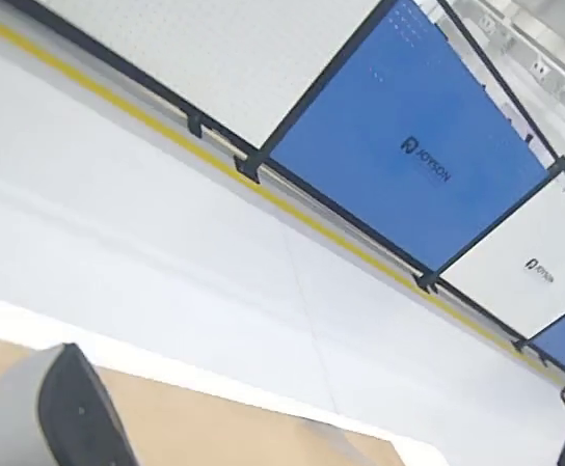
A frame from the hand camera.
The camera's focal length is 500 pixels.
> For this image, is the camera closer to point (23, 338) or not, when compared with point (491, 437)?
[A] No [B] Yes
[B]
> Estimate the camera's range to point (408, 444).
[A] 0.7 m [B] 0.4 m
[A]
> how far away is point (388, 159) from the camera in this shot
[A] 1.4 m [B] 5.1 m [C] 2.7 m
[C]
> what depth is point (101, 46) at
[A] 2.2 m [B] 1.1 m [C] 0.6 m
[A]
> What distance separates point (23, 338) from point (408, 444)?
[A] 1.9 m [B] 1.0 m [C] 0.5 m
[C]
